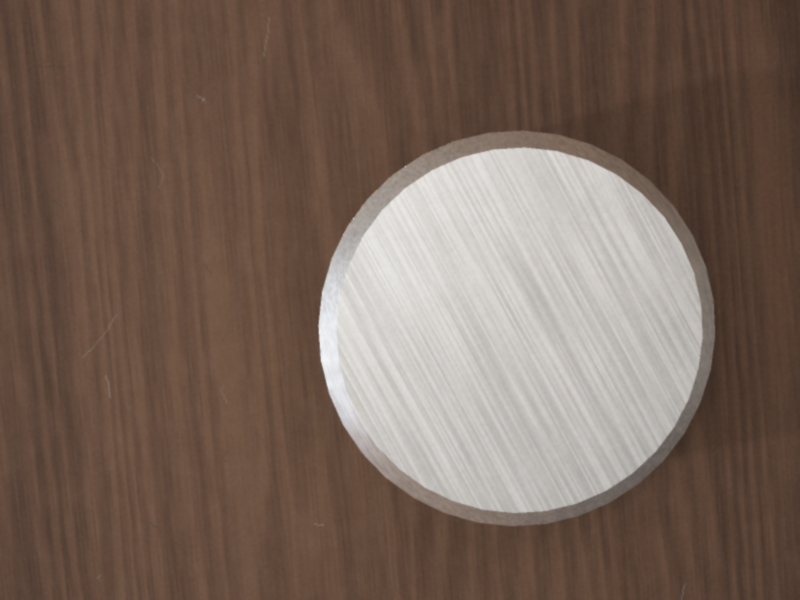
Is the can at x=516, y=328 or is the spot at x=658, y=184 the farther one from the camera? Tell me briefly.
The spot at x=658, y=184, by depth.
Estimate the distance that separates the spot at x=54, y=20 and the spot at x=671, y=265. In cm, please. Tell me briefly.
~15.7 cm
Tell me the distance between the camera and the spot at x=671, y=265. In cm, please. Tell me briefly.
About 19.4 cm.
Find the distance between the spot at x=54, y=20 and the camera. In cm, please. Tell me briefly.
Somewhere near 22.6 cm.
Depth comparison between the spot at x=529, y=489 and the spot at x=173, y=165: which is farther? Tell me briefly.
The spot at x=173, y=165 is farther.
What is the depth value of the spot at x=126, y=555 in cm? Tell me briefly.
The camera is 23.3 cm from the spot at x=126, y=555.
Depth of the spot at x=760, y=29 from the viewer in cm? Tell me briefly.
Somewhere near 22.7 cm.
